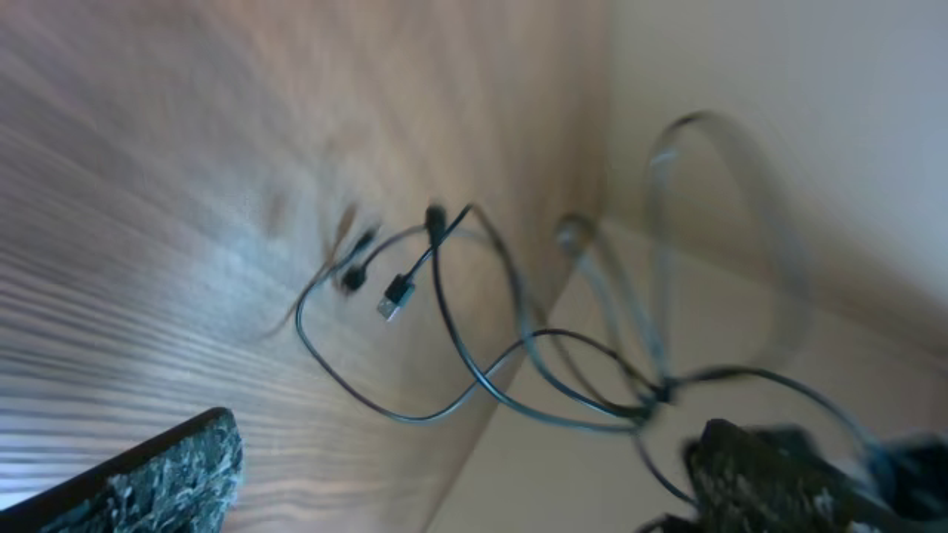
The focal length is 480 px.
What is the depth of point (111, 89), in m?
0.180
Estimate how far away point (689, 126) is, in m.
0.668
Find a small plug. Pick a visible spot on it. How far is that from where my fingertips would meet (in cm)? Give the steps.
Where the fingertips would meet: pixel (470, 437), depth ≈ 9.5 cm
Small plug: pixel (400, 290), depth ≈ 42.0 cm
Ahead = object depth − fingertip depth = 42.0 − 9.5 = 32.5 cm
Right of the fingertips ≈ -6.4 cm
Down from the fingertips ≈ -1.4 cm
Distance = √(ahead² + right² + down²) = √(32.5² + (-6.4)² + (-1.4)²) = 33.2 cm
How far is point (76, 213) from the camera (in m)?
0.188
